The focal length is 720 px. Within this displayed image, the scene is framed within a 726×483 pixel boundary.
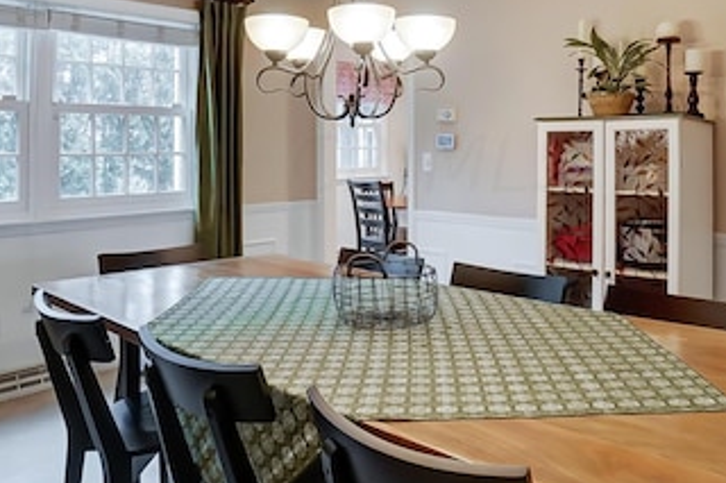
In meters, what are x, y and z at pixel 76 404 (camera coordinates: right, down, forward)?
(-0.79, 0.44, 2.16)

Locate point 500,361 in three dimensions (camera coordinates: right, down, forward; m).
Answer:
(0.31, 0.26, 1.59)

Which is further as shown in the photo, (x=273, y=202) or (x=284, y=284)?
(x=273, y=202)

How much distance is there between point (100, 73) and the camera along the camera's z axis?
13.3 ft

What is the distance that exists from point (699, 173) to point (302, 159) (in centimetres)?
271

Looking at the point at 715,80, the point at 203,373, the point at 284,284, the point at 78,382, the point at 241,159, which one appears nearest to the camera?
the point at 203,373

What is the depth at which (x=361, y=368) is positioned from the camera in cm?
157

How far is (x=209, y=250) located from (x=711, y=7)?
9.83 ft

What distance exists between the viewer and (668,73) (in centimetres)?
316

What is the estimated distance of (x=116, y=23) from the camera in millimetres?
3986

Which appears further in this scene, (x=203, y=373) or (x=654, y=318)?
(x=654, y=318)

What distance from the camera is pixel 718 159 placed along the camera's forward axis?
306 centimetres

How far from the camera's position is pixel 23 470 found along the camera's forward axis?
3.02 m

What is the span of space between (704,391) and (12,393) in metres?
3.44

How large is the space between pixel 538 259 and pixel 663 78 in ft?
3.50

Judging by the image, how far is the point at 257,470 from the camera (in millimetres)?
1579

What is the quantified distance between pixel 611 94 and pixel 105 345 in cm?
233

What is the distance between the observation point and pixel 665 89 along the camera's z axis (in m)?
3.16

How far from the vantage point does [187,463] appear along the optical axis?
1.78 meters

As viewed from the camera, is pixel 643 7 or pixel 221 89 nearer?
pixel 643 7

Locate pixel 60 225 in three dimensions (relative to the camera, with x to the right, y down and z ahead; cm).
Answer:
(-156, -10, 393)

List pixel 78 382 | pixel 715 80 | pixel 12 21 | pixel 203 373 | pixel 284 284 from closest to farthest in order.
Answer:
pixel 203 373 → pixel 78 382 → pixel 284 284 → pixel 715 80 → pixel 12 21

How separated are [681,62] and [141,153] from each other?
9.80 ft
